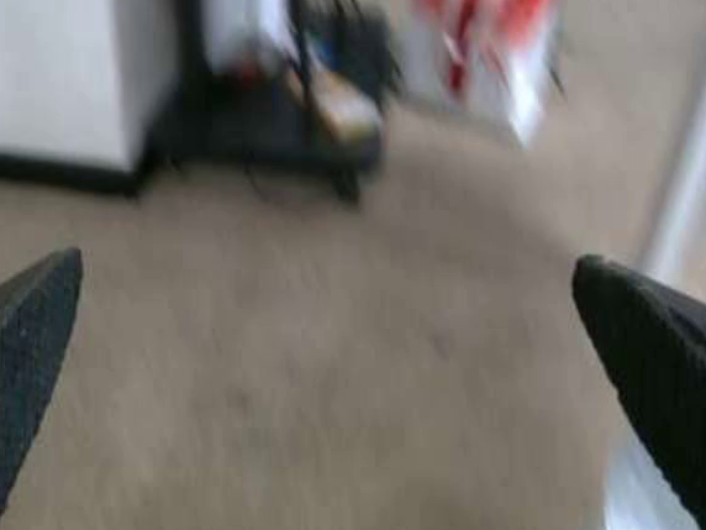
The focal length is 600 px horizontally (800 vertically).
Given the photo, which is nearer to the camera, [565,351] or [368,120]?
[565,351]

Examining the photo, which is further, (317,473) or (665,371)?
(317,473)

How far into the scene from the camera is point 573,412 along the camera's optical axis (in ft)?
2.544

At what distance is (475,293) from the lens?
924 mm

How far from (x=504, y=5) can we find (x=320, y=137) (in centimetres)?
43.8

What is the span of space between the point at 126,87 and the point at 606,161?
94.2 centimetres

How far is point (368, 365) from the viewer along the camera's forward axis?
2.592ft

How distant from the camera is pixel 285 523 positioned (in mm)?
612

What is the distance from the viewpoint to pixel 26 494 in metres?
0.589

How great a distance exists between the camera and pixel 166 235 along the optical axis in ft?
3.048

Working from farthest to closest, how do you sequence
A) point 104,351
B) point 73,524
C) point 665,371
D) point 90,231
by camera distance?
point 90,231, point 104,351, point 73,524, point 665,371

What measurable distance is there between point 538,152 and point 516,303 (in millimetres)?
438

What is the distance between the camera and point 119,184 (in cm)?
97.5

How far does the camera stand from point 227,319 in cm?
81.5

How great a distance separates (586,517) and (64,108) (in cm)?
85.1

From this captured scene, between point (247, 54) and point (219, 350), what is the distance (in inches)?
20.78

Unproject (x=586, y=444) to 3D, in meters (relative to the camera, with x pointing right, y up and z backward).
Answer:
(0.267, -0.156, -0.740)

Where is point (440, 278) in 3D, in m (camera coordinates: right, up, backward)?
(0.127, -0.015, -0.938)

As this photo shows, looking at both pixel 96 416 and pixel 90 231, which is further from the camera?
pixel 90 231

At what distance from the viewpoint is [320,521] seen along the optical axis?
61.9cm

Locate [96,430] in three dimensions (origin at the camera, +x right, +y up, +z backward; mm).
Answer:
(-294, -143, -659)

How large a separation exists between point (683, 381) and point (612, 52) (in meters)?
1.855

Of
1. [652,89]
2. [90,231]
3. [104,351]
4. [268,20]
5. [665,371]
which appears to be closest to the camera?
[665,371]
